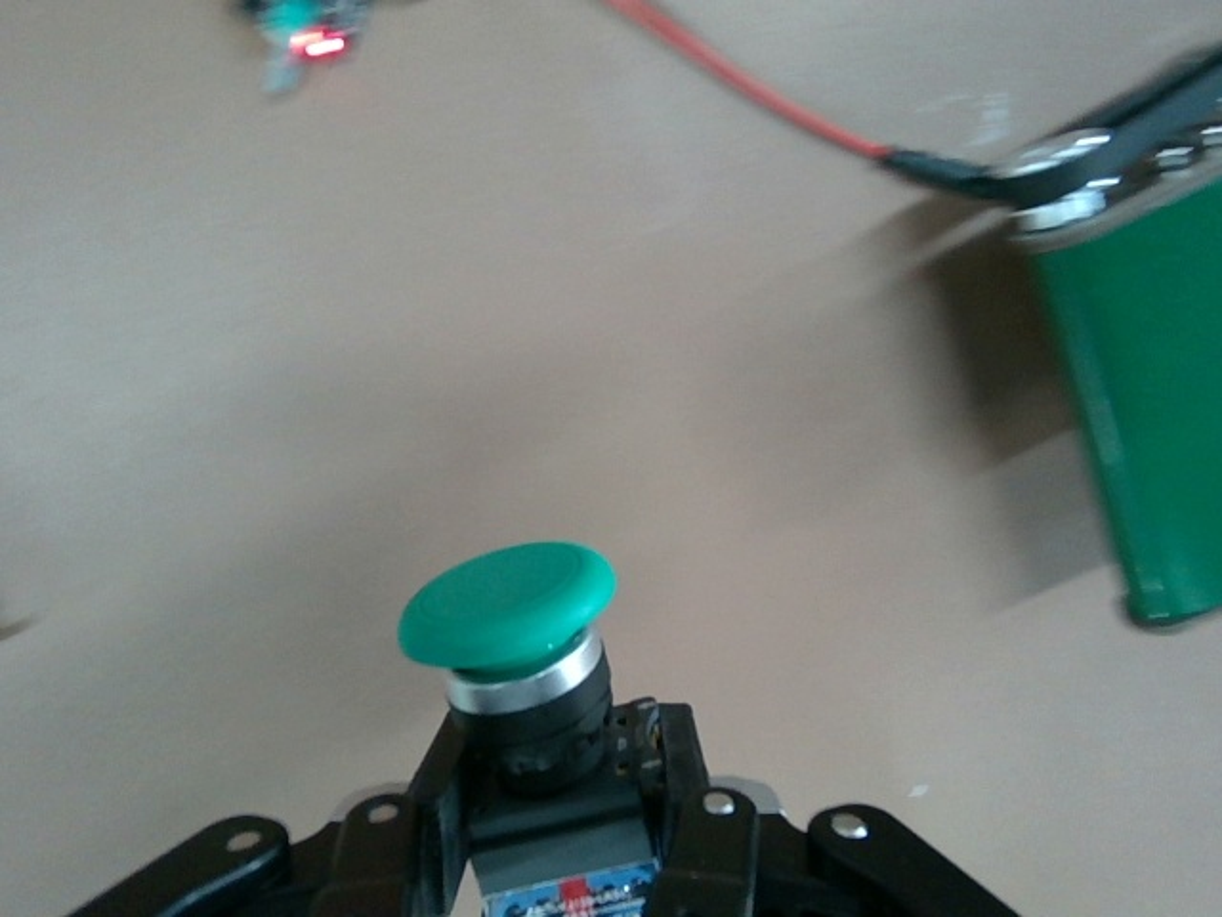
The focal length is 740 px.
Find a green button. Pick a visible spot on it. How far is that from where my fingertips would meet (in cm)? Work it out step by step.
Where the fingertips would meet: pixel (571, 746), depth: about 16.4 cm
Green button: pixel (510, 606), depth: about 12.9 cm
Forward = object depth - fingertip depth = 12.9 - 16.4 = -3.5 cm
Right of the fingertips: about -0.8 cm
Down from the fingertips: about -3.8 cm
Straight-line distance = sqrt(forward^2 + right^2 + down^2) = sqrt((-3.5)^2 + (-0.8)^2 + (-3.8)^2) = 5.2 cm
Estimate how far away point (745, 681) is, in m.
0.342
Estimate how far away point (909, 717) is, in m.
0.358
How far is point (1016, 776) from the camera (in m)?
0.377
